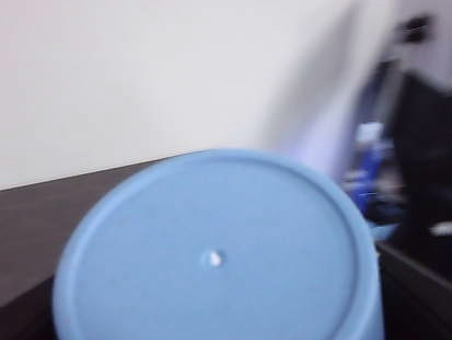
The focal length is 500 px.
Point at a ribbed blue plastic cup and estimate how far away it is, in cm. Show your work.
Position in the image: (217, 296)
Opposite edges: (55, 285), (378, 285)
Size in the image = 378 - 55 = 323 px
Actual size ~ 5.5 cm
Distance from the camera = focal length * actual size / size in the image = 500 * 5.5 / 323 = 8.5 cm
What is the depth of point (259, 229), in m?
0.092
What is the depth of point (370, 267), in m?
0.086
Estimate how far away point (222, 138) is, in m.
1.026
